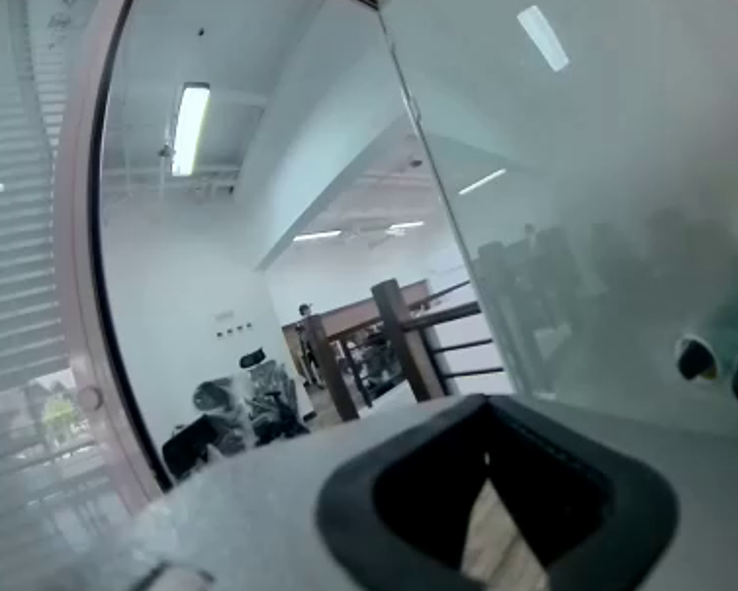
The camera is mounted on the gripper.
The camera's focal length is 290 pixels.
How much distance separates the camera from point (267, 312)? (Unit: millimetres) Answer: Around 3575mm.
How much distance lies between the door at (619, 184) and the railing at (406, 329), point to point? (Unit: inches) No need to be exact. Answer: Close to 58in.
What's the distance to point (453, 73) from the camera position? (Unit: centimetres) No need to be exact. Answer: The camera is 68cm from point (453, 73).
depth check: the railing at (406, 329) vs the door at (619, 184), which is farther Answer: It would be the railing.
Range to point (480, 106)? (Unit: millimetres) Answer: 646mm or so.
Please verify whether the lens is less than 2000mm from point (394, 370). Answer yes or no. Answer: No
